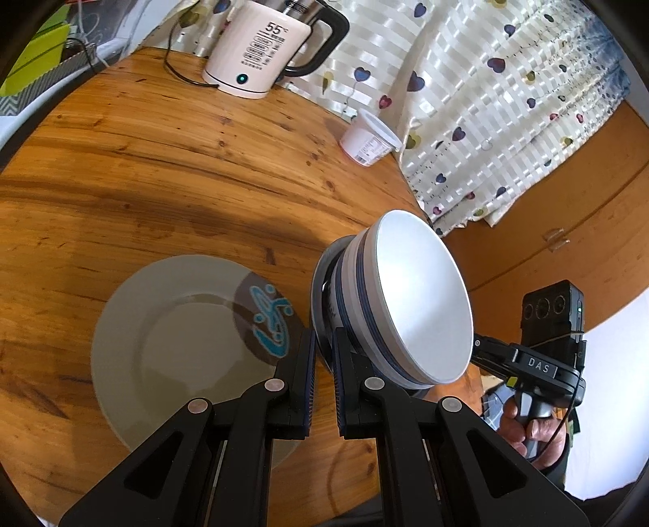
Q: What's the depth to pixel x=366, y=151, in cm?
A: It's 44.4 centimetres away.
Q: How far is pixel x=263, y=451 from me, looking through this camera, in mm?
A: Depth: 48 millimetres.
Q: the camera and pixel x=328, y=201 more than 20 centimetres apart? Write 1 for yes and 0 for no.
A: 1
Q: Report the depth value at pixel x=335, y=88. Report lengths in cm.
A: Depth: 54.1 centimetres.
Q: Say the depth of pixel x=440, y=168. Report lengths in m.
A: It's 0.877 metres away.
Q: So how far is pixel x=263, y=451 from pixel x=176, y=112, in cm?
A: Around 36.9 centimetres, point to point.
